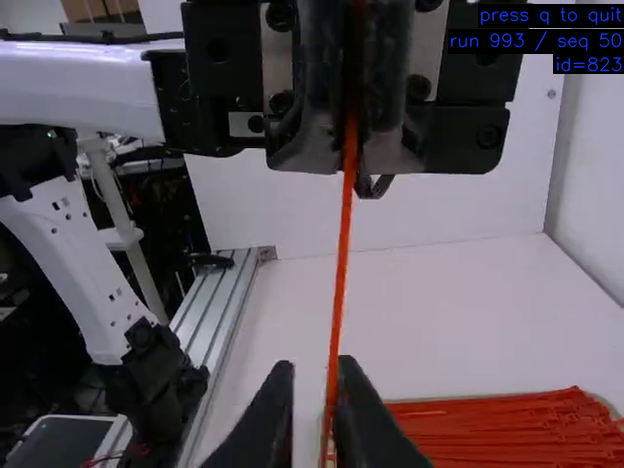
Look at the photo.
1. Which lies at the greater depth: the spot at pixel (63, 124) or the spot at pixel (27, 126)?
spot at pixel (27, 126)
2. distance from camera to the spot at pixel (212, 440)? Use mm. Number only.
517
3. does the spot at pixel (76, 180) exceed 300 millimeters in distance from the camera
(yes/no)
Yes.
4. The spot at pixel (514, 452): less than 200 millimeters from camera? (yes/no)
No.
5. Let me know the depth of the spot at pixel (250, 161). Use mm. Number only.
816
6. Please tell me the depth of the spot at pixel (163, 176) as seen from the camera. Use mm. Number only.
1778
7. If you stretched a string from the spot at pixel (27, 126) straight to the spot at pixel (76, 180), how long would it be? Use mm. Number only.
62
